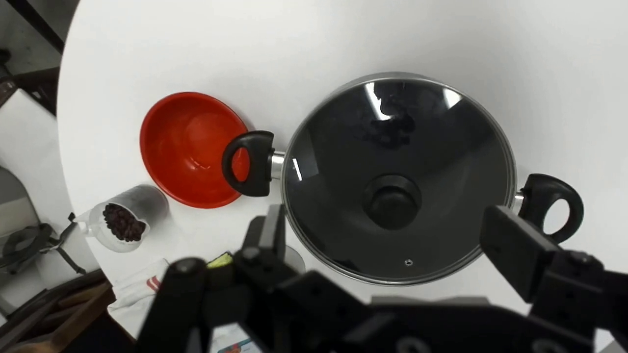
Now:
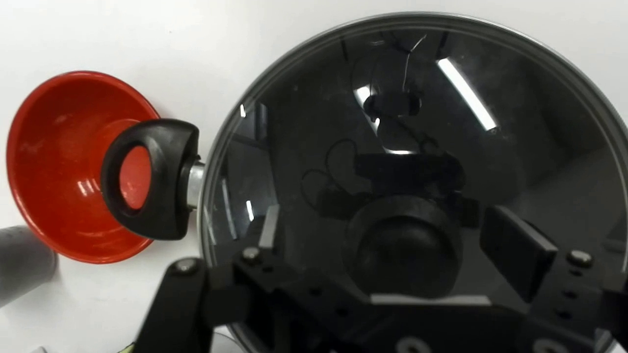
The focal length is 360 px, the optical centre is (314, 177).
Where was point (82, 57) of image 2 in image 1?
[172, 72]
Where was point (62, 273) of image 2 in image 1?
[172, 214]
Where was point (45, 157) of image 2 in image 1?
[161, 143]
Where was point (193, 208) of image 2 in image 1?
[274, 178]
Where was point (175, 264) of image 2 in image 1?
on the gripper
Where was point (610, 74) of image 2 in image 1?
[524, 80]
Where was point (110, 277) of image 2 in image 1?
[206, 215]
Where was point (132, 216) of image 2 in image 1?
[241, 185]
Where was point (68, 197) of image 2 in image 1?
[181, 169]
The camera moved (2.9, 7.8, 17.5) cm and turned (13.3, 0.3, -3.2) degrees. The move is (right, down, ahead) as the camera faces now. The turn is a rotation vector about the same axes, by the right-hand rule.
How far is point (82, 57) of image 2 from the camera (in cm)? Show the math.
Same point in image 1: (172, 72)
Lens distortion: small
With the camera's turn undone = (172, 72) rotated by (-13.3, -0.3, 3.2) degrees = (179, 151)
Shift in x = 179 - 82 = 97 px
Pixels from centre = 179 - 314 = -135 px
Depth = (focal length * move right - pixels from centre * move ahead) / shift = (360 * 2.9 - (-135) * 17.5) / 97 = (1044 - (-2362.5)) / 97 = 3406.5 / 97 = 35.1 cm
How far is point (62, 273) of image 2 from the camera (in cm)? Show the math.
Same point in image 1: (172, 214)
Lens distortion: small
With the camera's turn undone = (172, 214) rotated by (-13.3, -0.3, 3.2) degrees = (158, 294)
Shift in x = 158 - 62 = 96 px
Pixels from centre = 158 - 314 = -156 px
Depth = (focal length * move right - pixels from centre * move ahead) / shift = (360 * 2.9 - (-156) * 17.5) / 96 = (1044 - (-2730)) / 96 = 3774 / 96 = 39.3 cm
